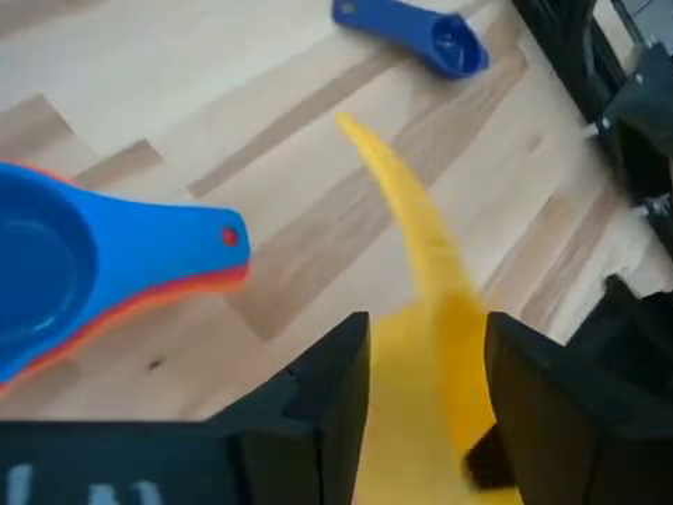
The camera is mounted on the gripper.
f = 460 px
what is distance between the point at 13,302 and the point at 164,253
Answer in metres. Tell me briefly. Answer: It comes to 0.066 m.
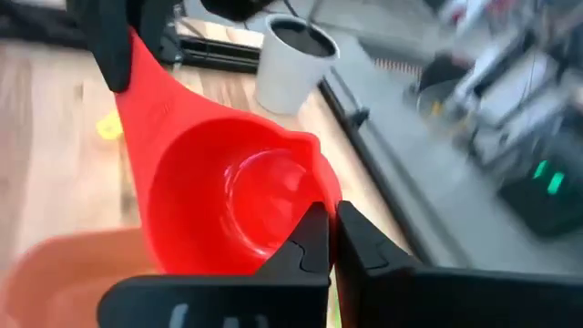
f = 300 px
what is distance between the point at 363,225 and the point at 32,21
Answer in metres. Tell me briefly. Answer: It comes to 0.564 m.
